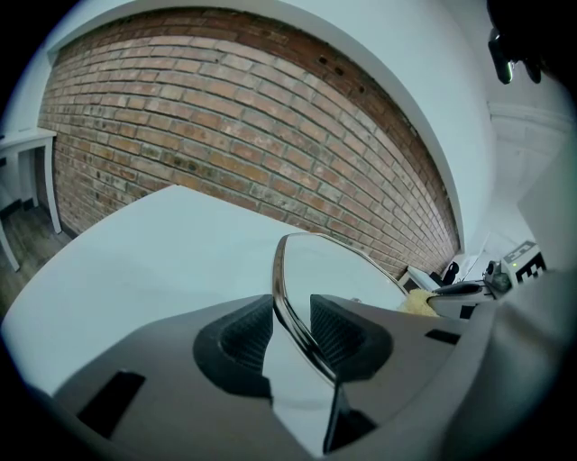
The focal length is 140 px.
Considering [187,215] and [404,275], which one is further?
[404,275]

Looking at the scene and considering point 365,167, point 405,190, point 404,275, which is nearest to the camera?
point 365,167

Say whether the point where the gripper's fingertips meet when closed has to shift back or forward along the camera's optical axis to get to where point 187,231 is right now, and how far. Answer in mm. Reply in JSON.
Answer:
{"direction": "forward", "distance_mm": 92}

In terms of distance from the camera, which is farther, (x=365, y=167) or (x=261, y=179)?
(x=365, y=167)

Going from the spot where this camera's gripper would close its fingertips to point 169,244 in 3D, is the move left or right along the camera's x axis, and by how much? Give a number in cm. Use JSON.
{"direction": "left", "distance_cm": 18.5}

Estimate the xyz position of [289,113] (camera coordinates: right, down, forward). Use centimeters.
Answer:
(-0.2, -40.0, 38.7)

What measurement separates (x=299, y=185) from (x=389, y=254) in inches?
32.57

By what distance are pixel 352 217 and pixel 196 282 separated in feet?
2.147

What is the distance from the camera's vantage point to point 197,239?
201mm

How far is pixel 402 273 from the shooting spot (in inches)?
41.34

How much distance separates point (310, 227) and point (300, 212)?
8.8cm

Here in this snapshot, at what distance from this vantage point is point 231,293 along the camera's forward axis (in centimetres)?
15.5

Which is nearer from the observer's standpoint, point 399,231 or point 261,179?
point 261,179

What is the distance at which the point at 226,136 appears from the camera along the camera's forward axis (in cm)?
38.4

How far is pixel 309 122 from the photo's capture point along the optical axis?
1.348 feet

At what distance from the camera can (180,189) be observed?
0.305 metres

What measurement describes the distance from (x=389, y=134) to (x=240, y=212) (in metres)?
0.718

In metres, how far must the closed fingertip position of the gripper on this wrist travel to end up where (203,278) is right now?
0.126

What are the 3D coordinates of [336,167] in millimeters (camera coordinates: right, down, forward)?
(187, -252, 506)

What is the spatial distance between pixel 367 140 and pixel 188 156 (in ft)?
2.298

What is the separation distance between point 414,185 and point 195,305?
3.400ft

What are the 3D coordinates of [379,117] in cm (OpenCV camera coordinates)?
(38.5, -48.7, 42.8)

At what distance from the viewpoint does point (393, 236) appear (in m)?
0.769

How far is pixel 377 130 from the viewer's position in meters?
0.455

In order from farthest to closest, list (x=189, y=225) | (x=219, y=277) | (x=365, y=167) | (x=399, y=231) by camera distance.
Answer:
(x=399, y=231)
(x=365, y=167)
(x=189, y=225)
(x=219, y=277)

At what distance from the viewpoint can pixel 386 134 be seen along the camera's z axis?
1.537ft

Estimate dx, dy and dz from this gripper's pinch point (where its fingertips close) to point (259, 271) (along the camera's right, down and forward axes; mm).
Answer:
(-59, 16, 105)
